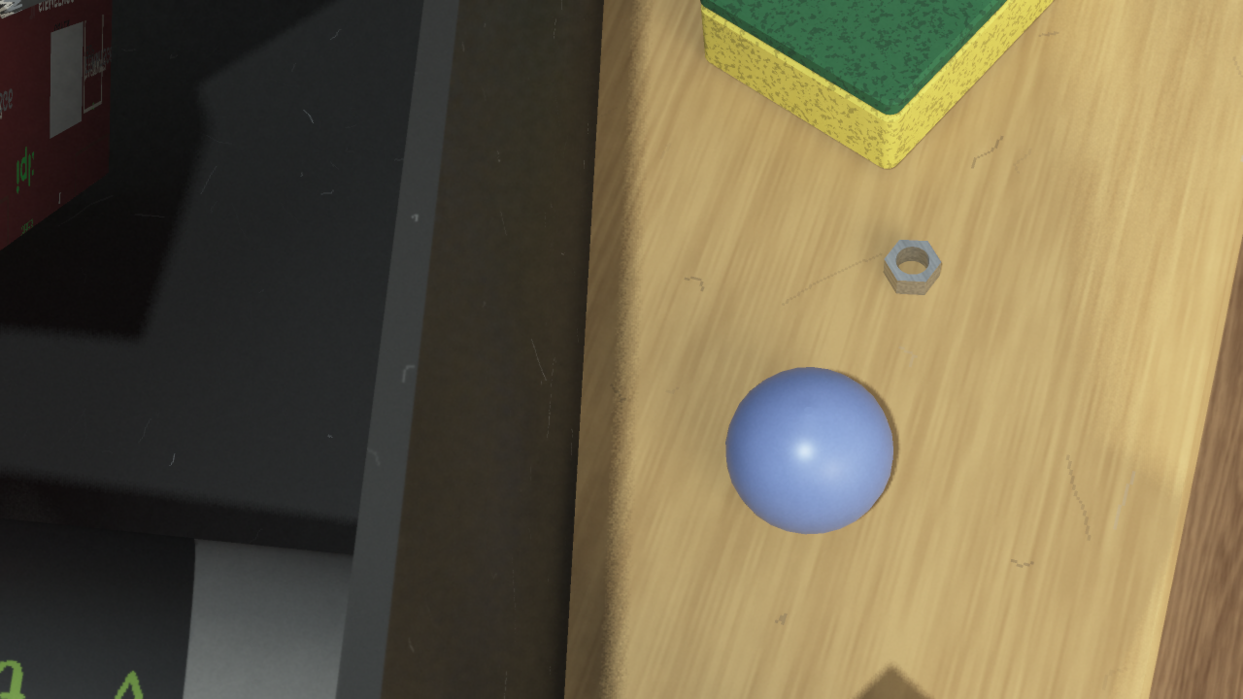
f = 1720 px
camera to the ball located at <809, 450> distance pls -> 39 centimetres
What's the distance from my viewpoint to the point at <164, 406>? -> 45 centimetres
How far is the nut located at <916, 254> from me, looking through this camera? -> 46 centimetres
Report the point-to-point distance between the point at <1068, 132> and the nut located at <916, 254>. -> 6 centimetres
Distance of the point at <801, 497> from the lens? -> 39 centimetres
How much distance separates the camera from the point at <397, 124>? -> 50 centimetres
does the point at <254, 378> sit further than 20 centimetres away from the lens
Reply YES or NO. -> YES
